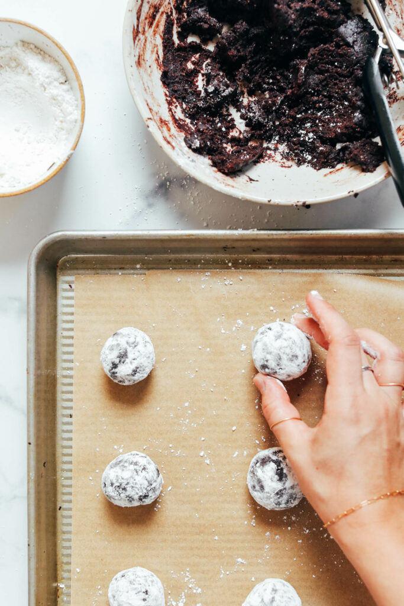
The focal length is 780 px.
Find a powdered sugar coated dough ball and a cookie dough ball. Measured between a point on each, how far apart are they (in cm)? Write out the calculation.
Powdered sugar coated dough ball: pixel (131, 480), depth ≈ 47.4 cm
Cookie dough ball: pixel (281, 351), depth ≈ 47.0 cm
Gap in the image plane ≈ 12.0 cm
Depth gap = 47.4 - 47.0 = 0.4 cm
Distance = sqrt(gap in the image plane^2 + depth gap^2) = sqrt(12.0^2 + 0.4^2) = 12.0 cm
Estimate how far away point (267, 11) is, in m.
0.48
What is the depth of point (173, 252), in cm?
49.8
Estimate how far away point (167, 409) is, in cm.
49.5
